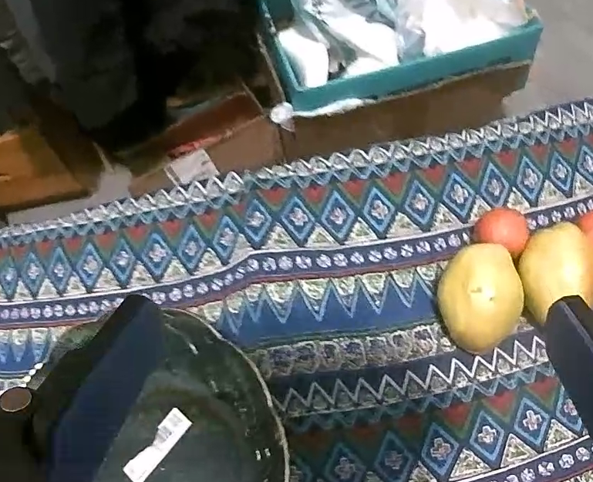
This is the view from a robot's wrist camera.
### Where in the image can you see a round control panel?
No round control panel in this image

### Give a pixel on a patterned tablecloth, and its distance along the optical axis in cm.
(355, 245), 38.8 cm

